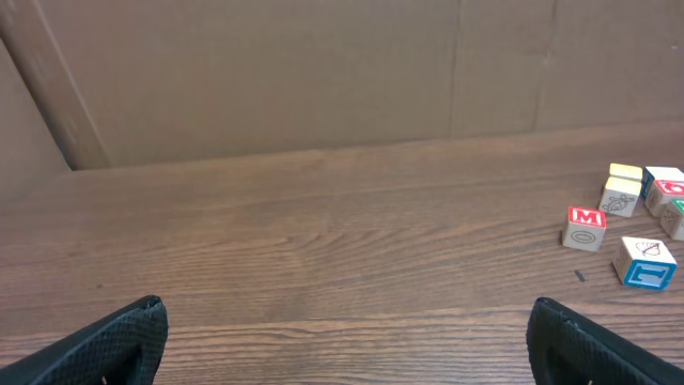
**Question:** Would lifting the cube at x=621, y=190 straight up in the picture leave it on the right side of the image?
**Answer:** yes

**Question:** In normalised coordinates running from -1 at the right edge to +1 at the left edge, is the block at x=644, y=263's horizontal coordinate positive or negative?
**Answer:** negative

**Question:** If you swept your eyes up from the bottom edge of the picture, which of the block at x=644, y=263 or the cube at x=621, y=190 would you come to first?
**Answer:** the block

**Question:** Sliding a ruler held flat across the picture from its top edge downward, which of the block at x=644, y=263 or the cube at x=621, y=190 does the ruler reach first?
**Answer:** the cube

